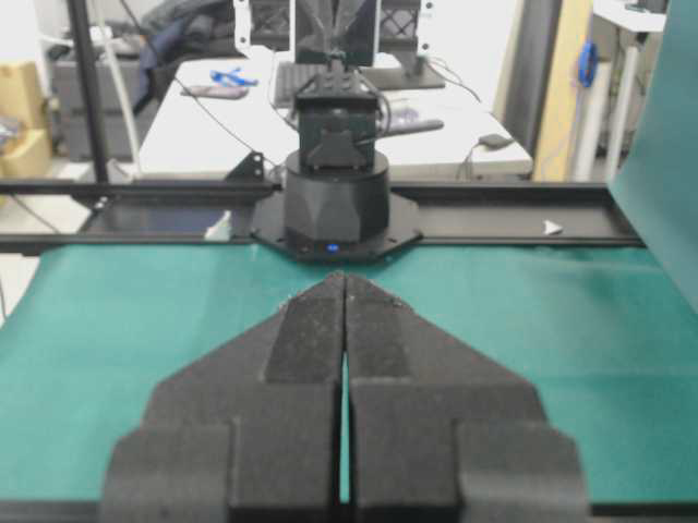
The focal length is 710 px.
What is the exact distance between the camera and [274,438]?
0.082 metres

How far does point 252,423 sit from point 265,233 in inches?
28.93

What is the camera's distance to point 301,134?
747mm

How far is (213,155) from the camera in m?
1.106

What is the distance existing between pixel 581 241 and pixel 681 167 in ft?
0.520

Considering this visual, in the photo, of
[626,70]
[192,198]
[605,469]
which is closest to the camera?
[605,469]

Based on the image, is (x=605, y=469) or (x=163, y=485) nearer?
(x=163, y=485)

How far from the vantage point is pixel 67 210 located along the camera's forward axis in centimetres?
93.9

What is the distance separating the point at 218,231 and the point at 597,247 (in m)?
0.449

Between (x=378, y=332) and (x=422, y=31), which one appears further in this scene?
(x=422, y=31)

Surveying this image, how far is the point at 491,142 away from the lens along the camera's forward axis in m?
1.187

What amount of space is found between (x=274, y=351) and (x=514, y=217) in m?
0.838

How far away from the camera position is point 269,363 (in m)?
0.102

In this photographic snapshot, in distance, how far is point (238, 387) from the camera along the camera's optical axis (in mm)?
94

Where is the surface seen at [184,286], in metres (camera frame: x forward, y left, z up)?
(0.738, 0.166, -0.015)

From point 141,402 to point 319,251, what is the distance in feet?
0.901

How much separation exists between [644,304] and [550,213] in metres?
0.226

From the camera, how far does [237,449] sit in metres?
0.080

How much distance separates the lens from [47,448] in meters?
0.528

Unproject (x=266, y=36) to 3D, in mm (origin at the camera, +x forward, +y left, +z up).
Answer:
(715, 79, 238)

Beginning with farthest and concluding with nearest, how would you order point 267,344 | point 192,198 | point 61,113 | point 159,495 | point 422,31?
point 61,113 > point 192,198 > point 422,31 > point 267,344 > point 159,495

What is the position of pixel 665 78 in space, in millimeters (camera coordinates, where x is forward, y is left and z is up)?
(725, -329, 198)
